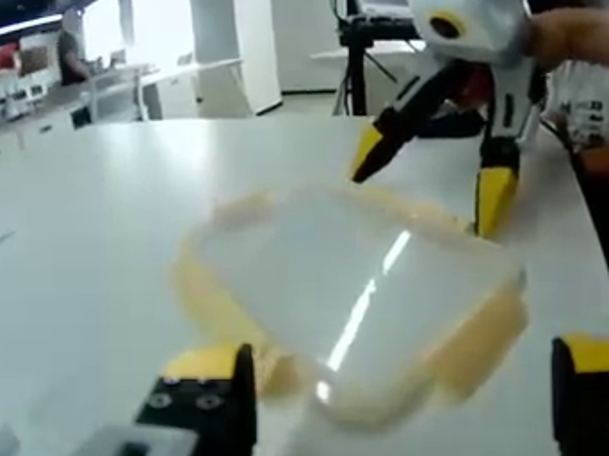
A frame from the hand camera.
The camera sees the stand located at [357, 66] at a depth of 73.5cm.
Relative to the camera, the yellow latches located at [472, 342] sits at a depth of 16.5cm.
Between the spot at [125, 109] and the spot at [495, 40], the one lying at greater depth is the spot at [125, 109].
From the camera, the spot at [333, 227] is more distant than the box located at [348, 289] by 6.7cm.
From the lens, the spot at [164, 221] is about 34.0cm away.
